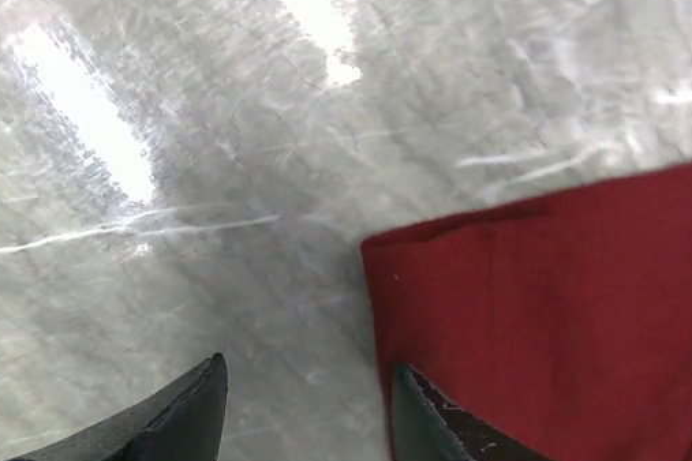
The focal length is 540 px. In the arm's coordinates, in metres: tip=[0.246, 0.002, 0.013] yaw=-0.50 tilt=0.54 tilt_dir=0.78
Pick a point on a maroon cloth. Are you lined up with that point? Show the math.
Maroon cloth: at (586, 317)
Spot straight below the gripper: (303, 361)
Error right in the picture ~ 0.085 m
Error up in the picture ~ 0.011 m
Picture right, in the arm's axes = (cos(yaw), sin(yaw)) = (cos(-0.50), sin(-0.50)) = (0.878, -0.479)
Picture up, in the arm's axes = (-sin(yaw), cos(yaw)) = (0.479, 0.878)
Move = error right * picture right + error up * picture up = 0.085 * (0.878, -0.479) + 0.011 * (0.479, 0.878) = (0.080, -0.031) m
Goal = tip + move = (0.246, 0.002) + (0.080, -0.031) = (0.326, -0.029) m
Distance to move = sqrt(0.080**2 + (-0.031)**2) = 0.086 m
Lined up (within 0.02 m)? 0.086 >= 0.02, so no
